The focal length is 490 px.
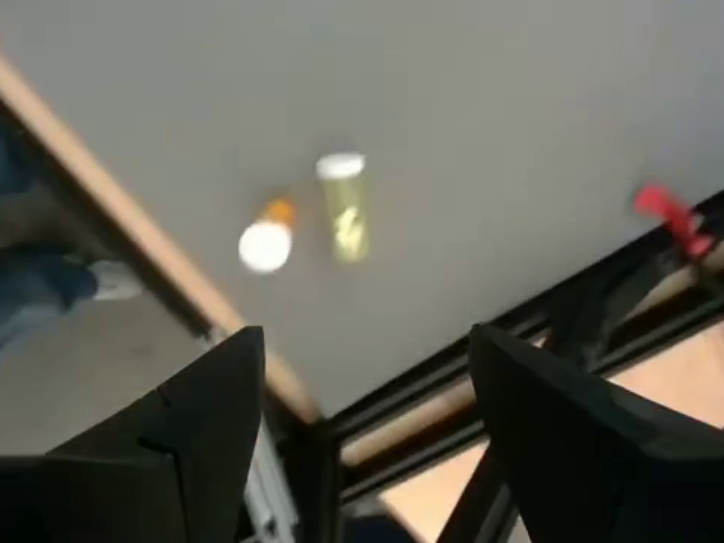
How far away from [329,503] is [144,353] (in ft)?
3.79

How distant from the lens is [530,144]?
0.29 m

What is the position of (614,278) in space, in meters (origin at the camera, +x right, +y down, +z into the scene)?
(0.154, 0.004, 0.310)

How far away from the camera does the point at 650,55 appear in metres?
0.27

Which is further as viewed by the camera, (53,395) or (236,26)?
(53,395)

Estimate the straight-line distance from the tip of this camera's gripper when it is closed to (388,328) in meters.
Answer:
0.23

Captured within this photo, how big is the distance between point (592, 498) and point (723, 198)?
0.985ft

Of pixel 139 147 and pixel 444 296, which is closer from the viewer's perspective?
pixel 139 147

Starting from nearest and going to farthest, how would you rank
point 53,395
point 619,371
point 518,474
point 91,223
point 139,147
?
point 518,474, point 139,147, point 91,223, point 619,371, point 53,395

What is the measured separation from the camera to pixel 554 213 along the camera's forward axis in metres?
0.31

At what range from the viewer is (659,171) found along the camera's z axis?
29.7 centimetres

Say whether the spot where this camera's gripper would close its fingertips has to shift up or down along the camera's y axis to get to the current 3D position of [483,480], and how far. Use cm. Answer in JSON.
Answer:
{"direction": "down", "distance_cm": 8.5}

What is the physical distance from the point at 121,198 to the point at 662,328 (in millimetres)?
355

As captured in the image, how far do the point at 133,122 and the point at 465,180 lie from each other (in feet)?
0.66

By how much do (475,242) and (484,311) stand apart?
5.0cm

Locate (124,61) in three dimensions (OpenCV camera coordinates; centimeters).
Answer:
(-13.5, -12.0, 26.9)

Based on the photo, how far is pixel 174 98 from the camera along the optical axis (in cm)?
27.8

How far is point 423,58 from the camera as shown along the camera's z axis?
27.2 centimetres

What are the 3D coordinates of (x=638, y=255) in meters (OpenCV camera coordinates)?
(0.168, -0.010, 0.309)

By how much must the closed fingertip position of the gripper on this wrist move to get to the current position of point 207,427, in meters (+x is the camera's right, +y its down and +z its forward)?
(-0.025, 0.003, -0.043)

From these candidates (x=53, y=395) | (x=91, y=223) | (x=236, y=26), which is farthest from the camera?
(x=53, y=395)

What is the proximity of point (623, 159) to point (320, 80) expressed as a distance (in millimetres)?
182

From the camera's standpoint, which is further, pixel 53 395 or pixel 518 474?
pixel 53 395

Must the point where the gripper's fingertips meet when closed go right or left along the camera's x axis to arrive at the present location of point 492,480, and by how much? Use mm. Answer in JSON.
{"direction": "right", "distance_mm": 60}

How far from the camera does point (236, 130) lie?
0.29 meters

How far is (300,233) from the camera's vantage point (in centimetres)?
31.1

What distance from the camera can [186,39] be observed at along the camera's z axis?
0.27 m
